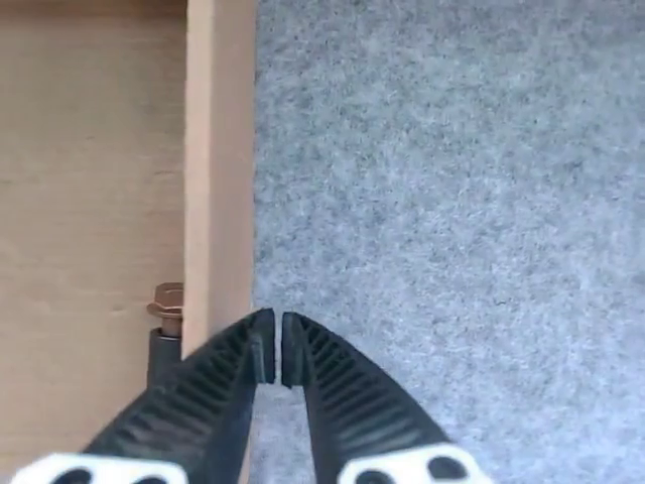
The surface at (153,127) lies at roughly 173 mm from the camera.
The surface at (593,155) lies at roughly 164 mm from the camera.
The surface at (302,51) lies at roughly 166 mm from the camera.
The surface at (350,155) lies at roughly 165 mm from the camera.
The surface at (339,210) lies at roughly 166 mm from the camera.
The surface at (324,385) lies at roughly 98 mm from the camera.
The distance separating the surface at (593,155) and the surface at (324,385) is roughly 131 mm.
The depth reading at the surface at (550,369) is 167 mm.
